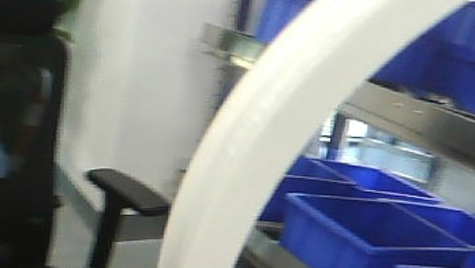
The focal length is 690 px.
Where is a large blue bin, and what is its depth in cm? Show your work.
Pixel: (351, 239)
Opposite edges: (281, 240), (464, 258)
Span in the image = sqrt((464 - 281)^2 + (258 - 240)^2) = 184 px
Physical span ≈ 48.5 cm
Distance from the camera = focal length * physical span / span in the image = 690 * 48.5 / 184 = 181.9 cm
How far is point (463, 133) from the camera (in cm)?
146.0
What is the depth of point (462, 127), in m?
1.459
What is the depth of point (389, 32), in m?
0.084
